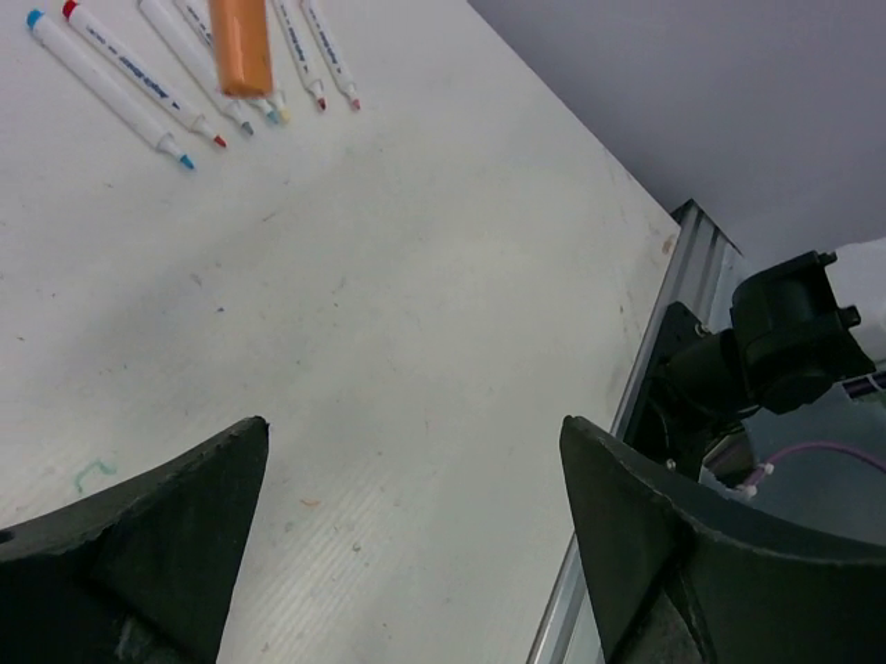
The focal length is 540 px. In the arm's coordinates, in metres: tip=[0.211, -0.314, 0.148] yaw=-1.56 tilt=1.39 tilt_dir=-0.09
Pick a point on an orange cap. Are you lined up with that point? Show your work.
Orange cap: at (241, 47)
Where the gripper would land if lowered straight down: (283, 517)
Gap right in the image ≈ -0.068 m
Gap up in the image ≈ 0.058 m
Image right, in the arm's axes = (cos(yaw), sin(yaw)) = (cos(-1.56), sin(-1.56)) = (0.011, -1.000)
Image up, in the arm's axes = (-sin(yaw), cos(yaw)) = (1.000, 0.011)
Move = gap right × image right + gap up × image up = -0.068 × (0.011, -1.000) + 0.058 × (1.000, 0.011) = (0.057, 0.069) m
Goal = tip + move = (0.211, -0.314) + (0.057, 0.069) = (0.268, -0.245) m
Distance to move = √(0.057² + 0.069²) = 0.089 m
Lined up (within 0.02 m)? 0.089 ≥ 0.02, so no
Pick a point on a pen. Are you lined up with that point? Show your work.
Pen: at (47, 33)
Where the gripper would land if lowered straight down: (283, 517)
Gap right in the image ≈ -0.167 m
Gap up in the image ≈ 0.231 m
Image right, in the arm's axes = (cos(yaw), sin(yaw)) = (cos(-1.56), sin(-1.56)) = (0.011, -1.000)
Image up, in the arm's axes = (-sin(yaw), cos(yaw)) = (1.000, 0.011)
Move = gap right × image right + gap up × image up = -0.167 × (0.011, -1.000) + 0.231 × (1.000, 0.011) = (0.229, 0.170) m
Goal = tip + move = (0.211, -0.314) + (0.229, 0.170) = (0.440, -0.144) m
Distance to move = √(0.229² + 0.170²) = 0.285 m
Lined up (within 0.02 m)? 0.285 ≥ 0.02, so no
